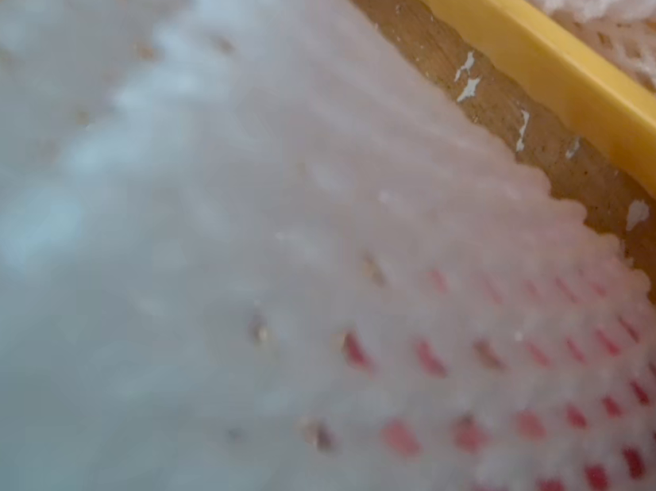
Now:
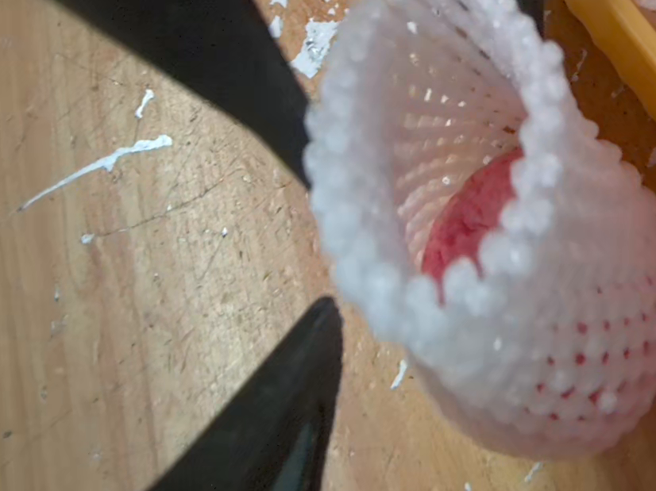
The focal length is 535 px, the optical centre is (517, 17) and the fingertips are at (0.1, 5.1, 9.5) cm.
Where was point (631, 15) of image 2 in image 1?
[550, 31]
